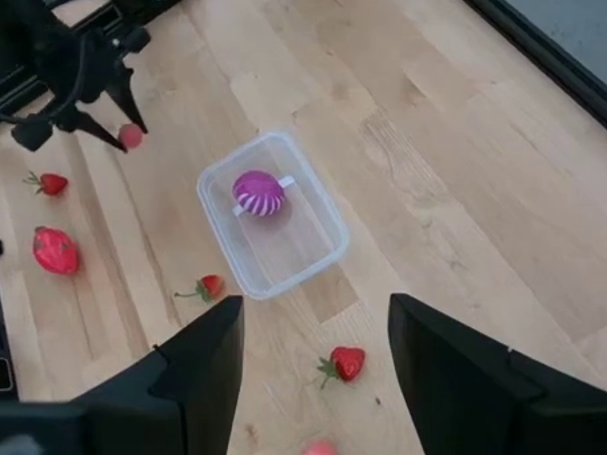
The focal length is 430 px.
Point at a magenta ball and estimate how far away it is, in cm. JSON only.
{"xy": [259, 191], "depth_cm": 47.0}
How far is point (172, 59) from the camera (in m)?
0.645
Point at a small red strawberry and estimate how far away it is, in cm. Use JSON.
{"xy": [51, 183], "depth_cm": 60.7}
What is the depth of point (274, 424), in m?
0.427
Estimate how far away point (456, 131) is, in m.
0.474
